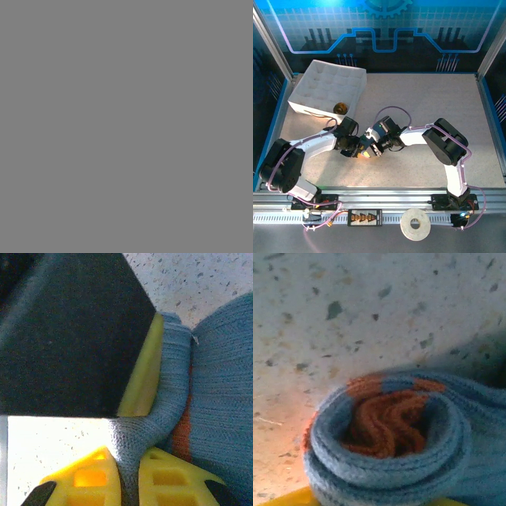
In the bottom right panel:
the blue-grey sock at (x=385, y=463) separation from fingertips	3.4 centimeters
